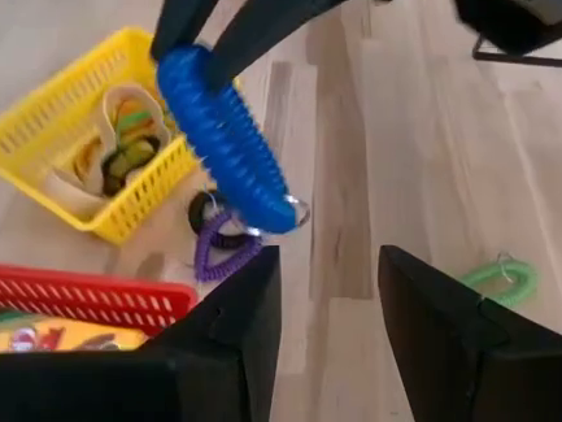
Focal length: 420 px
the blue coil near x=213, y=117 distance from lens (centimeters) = 10
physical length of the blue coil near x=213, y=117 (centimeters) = 5
